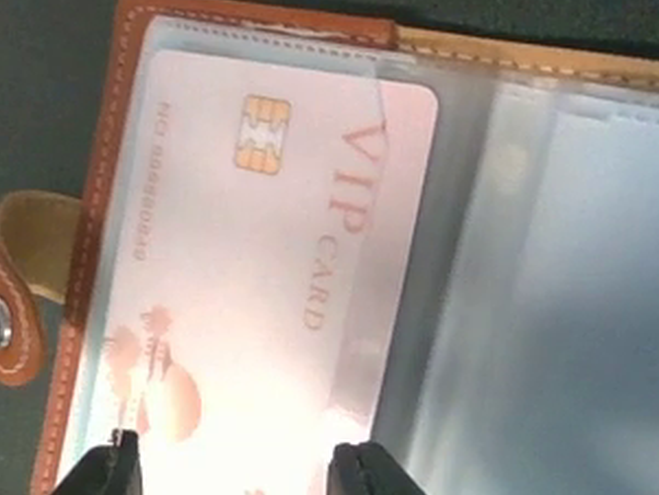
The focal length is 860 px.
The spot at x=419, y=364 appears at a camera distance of 5 in.
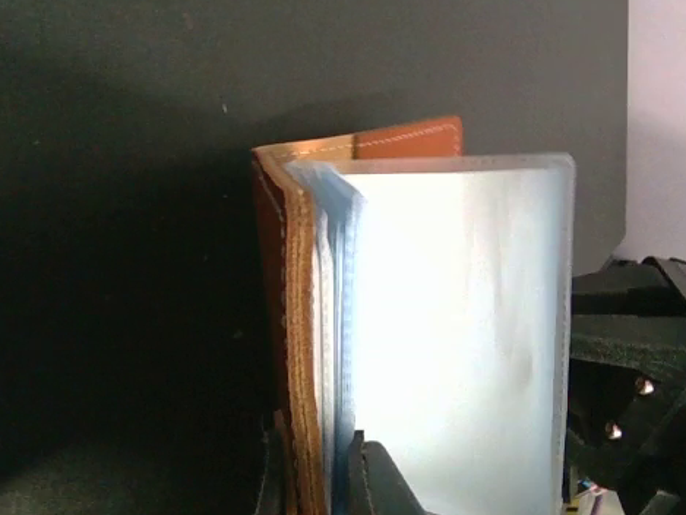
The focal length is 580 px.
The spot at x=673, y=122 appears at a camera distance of 24 in.
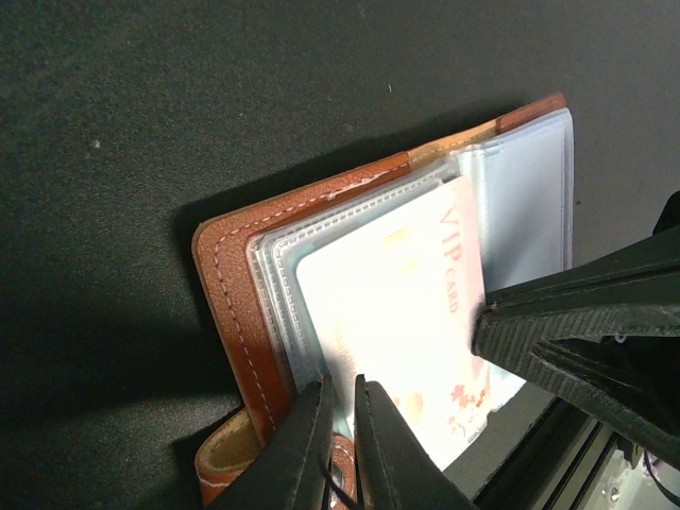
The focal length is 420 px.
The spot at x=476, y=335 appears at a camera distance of 5 in.
